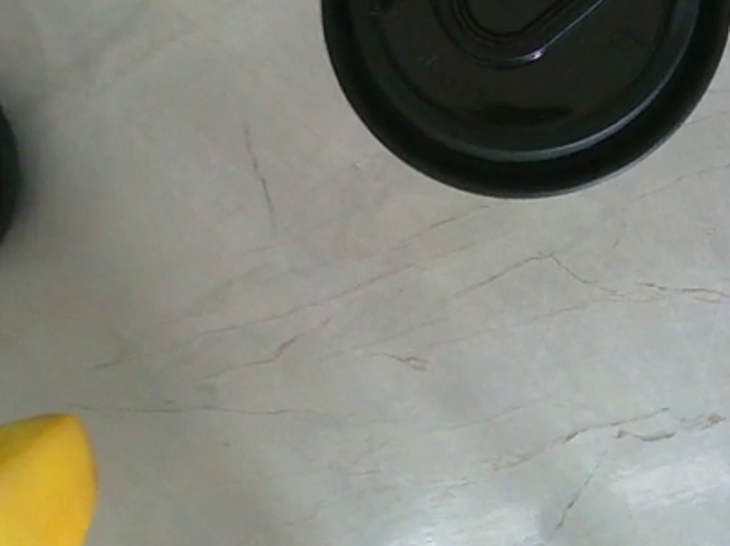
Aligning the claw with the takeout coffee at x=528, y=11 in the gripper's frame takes 0.021 metres right and 0.038 metres up.
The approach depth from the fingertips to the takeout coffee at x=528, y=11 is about 0.080 metres.
